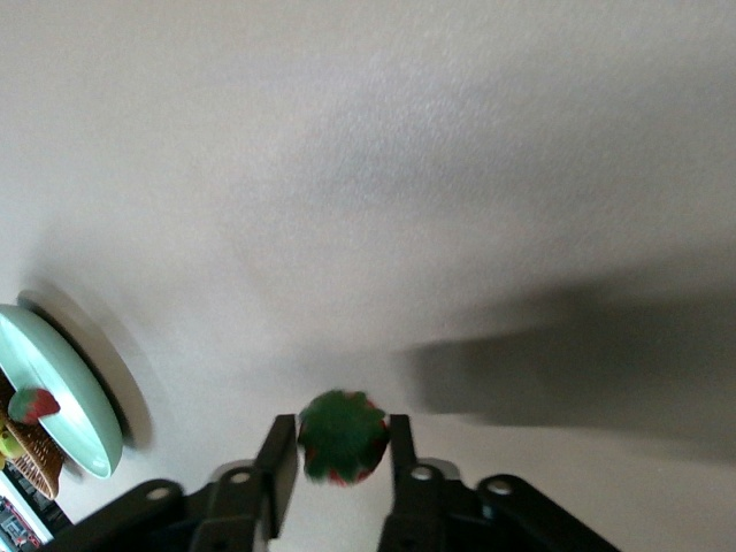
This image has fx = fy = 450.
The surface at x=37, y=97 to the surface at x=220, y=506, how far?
9.5 in
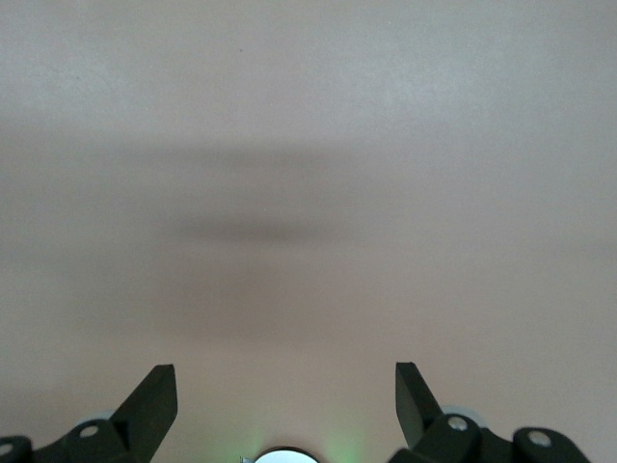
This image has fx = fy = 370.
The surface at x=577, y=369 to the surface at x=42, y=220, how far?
34.5 in
